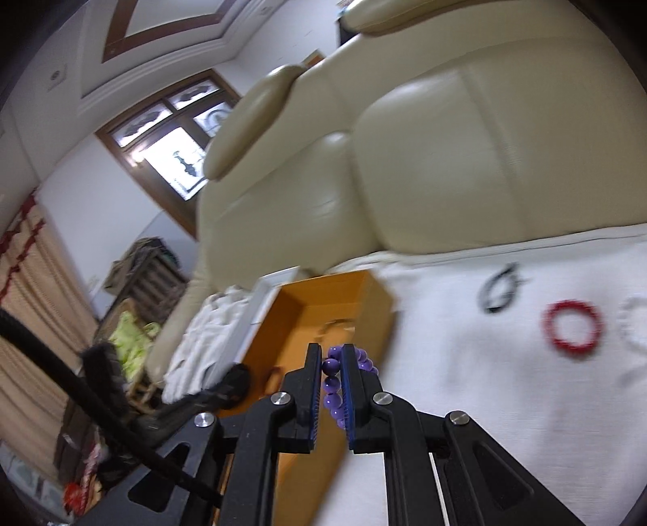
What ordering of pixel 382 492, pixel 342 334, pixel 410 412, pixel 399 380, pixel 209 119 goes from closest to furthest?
pixel 410 412 < pixel 382 492 < pixel 399 380 < pixel 342 334 < pixel 209 119

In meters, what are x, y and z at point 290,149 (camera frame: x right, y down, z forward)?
(-0.091, -0.334, 0.537)

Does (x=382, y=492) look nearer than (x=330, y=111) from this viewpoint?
Yes

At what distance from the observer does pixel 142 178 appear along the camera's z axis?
2087 mm

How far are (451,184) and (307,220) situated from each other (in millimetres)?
281

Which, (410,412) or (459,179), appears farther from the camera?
(459,179)

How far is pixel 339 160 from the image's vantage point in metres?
0.41

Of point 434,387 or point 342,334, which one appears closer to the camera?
point 434,387

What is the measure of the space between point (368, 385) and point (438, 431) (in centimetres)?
3.2

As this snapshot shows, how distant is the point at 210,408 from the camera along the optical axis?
0.591 ft

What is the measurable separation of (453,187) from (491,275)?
0.380ft

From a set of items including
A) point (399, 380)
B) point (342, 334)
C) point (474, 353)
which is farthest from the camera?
point (342, 334)

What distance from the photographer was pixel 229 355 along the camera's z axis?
47.7 centimetres

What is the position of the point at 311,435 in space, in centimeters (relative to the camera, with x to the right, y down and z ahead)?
(-0.5, 4.6, 6.6)

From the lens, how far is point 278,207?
20.51 inches

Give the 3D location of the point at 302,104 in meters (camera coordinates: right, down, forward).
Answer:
(-0.059, -0.419, 0.464)

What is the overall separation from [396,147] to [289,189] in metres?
0.26

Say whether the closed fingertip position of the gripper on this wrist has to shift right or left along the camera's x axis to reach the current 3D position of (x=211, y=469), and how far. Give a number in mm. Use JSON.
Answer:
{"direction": "left", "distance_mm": 34}

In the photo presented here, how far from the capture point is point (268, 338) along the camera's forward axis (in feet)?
1.27

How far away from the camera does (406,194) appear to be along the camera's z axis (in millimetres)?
324

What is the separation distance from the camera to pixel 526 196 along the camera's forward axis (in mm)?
198

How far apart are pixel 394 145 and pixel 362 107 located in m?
0.17

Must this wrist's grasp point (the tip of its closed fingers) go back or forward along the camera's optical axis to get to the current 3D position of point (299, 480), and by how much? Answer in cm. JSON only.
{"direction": "forward", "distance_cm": 4.4}

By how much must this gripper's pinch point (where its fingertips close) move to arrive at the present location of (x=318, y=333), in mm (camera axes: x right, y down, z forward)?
(-15, 33, 234)

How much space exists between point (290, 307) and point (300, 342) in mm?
67

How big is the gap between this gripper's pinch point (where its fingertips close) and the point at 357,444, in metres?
0.07

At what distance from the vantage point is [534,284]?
193 mm
